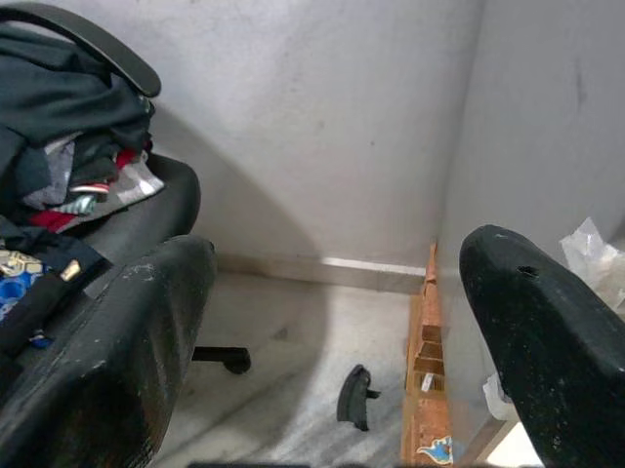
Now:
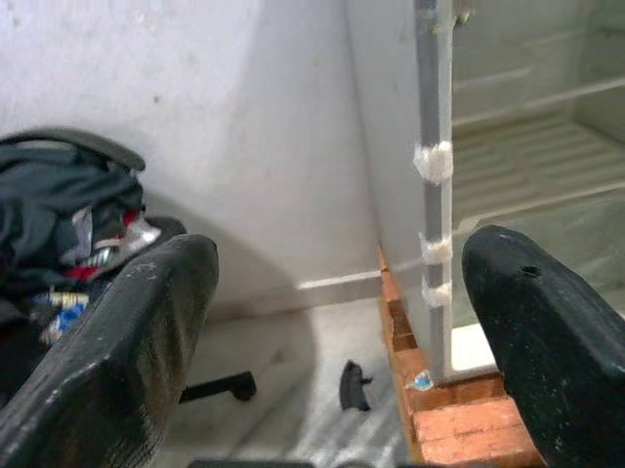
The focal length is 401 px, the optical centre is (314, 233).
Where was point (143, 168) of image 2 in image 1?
[156, 91]
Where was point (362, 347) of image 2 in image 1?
[379, 352]
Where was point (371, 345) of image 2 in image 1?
[389, 353]
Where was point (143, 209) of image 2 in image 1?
[147, 147]
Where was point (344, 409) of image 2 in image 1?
[339, 421]
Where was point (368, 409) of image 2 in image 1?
[366, 429]
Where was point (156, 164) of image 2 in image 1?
[182, 83]
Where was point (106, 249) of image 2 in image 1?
[88, 195]
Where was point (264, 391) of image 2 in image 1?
[257, 369]
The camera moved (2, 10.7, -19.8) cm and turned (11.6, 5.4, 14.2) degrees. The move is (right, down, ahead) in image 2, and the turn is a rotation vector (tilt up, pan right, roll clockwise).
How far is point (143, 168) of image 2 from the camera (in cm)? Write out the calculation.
Match in image 1: (156, 91)
Lens distortion: small
With the camera's turn undone = (156, 91) rotated by (-11.6, -5.4, -14.2) degrees = (97, 219)
Disparity in y = 219 - 168 = 51 px
Pixels from centre = 219 - 233 = -14 px
Depth = (focal length * move down - pixels from centre * move ahead) / disparity = (401 * 10.7 - (-14) * (-19.8)) / 51 = (4290.7 - 277.2) / 51 = 4013.5 / 51 = 78.7 cm
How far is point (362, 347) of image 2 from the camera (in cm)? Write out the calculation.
Match in image 1: (379, 352)
Lens distortion: small
With the camera's turn undone = (379, 352) rotated by (-11.6, -5.4, -14.2) degrees = (384, 427)
Disparity in y = 427 - 347 = 80 px
Pixels from centre = 427 - 233 = 194 px
Depth = (focal length * move down - pixels from centre * move ahead) / disparity = (401 * 10.7 - 194 * (-19.8)) / 80 = (4290.7 - (-3841.2)) / 80 = 8131.9 / 80 = 101.6 cm
